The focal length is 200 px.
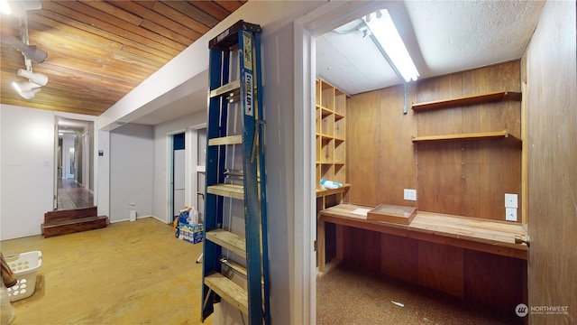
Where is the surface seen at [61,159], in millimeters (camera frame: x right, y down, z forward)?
(-10803, -150, 9703)

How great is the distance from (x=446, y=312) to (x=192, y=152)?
416 centimetres

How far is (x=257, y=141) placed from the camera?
1061 millimetres

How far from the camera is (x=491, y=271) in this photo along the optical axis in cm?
190

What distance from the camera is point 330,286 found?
2.24m

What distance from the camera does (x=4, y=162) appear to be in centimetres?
358

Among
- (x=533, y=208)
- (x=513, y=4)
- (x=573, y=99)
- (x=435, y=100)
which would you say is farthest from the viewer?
(x=435, y=100)

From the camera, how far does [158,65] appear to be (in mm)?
2082

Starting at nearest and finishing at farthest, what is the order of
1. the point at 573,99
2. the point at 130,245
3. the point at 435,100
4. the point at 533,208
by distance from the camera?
the point at 573,99 → the point at 533,208 → the point at 435,100 → the point at 130,245

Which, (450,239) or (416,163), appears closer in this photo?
(450,239)

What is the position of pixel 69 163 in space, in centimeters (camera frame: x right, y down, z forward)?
(-1220, 8, 1137)

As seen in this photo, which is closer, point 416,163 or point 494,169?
point 494,169

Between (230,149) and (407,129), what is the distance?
206 centimetres

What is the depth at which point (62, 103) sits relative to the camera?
3430 mm

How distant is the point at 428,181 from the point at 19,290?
4.30m

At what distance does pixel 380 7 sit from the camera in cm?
84

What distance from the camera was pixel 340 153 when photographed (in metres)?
2.78

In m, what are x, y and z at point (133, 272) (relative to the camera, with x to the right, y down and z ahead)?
(-1.91, 1.35, 2.52)

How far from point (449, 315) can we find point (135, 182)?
6.00 m

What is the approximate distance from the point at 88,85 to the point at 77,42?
122 centimetres

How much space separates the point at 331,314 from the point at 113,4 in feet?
9.29

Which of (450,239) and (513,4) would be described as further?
(450,239)

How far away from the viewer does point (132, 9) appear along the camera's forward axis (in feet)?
4.31
